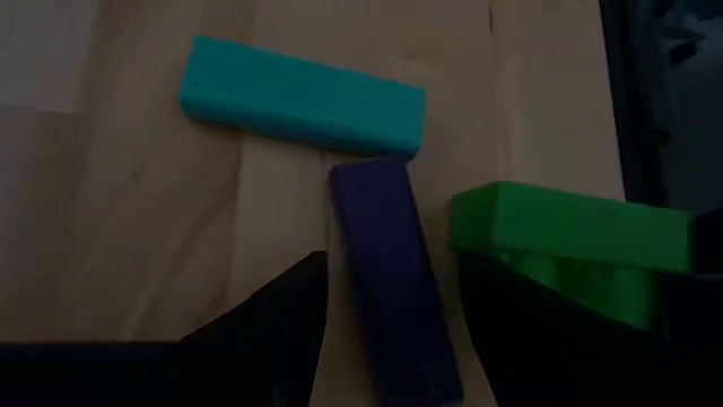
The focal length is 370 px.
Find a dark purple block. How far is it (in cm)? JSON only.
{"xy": [389, 287], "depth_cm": 10.8}
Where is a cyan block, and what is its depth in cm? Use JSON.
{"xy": [305, 96], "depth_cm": 11.5}
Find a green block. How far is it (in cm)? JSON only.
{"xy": [565, 236], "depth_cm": 10.3}
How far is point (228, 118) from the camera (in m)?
0.11
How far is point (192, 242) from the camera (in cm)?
11.3
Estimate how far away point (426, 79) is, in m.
0.14
